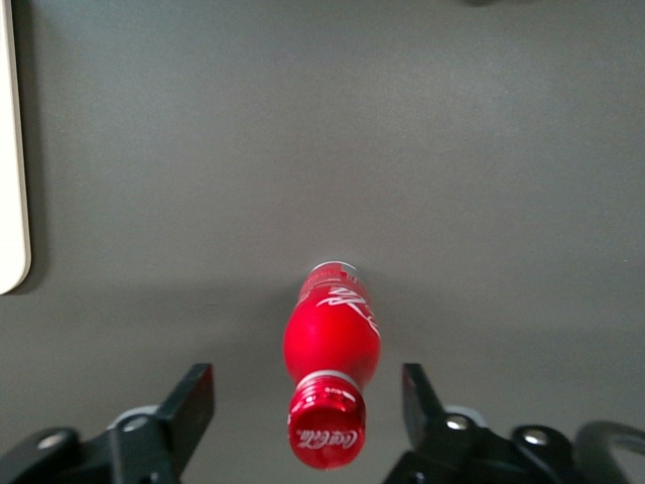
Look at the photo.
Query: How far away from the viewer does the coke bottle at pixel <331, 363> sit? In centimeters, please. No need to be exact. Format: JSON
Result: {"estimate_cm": 16}
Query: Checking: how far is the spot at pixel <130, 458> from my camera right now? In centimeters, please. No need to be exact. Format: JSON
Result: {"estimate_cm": 8}
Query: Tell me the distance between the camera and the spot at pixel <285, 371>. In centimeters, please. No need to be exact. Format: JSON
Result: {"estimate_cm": 31}
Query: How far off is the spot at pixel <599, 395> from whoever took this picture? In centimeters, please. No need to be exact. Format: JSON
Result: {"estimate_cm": 31}
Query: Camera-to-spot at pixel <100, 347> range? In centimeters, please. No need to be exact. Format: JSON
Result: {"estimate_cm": 31}
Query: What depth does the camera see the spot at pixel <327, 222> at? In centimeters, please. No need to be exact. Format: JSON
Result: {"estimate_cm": 30}
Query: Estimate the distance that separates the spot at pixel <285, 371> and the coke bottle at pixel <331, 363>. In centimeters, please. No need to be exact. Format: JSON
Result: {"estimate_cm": 17}
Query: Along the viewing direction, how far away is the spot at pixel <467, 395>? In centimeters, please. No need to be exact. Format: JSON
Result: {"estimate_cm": 31}
